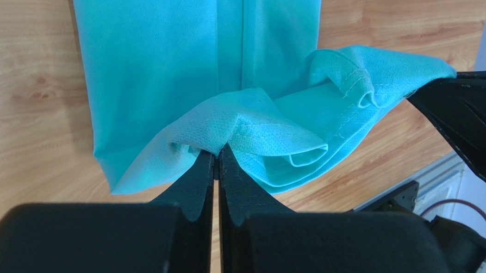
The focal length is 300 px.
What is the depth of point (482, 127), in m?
0.184
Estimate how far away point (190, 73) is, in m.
0.253
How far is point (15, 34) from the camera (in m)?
0.193
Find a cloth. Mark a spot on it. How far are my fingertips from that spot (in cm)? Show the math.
Where the fingertips would meet: at (217, 148), depth: about 14.9 cm
Cloth: at (208, 73), depth: about 26.1 cm
Forward = object depth - fingertip depth = 26.1 - 14.9 = 11.2 cm
Right of the fingertips: about -0.8 cm
Down from the fingertips: about -5.0 cm
Distance = sqrt(forward^2 + right^2 + down^2) = sqrt(11.2^2 + (-0.8)^2 + (-5.0)^2) = 12.3 cm
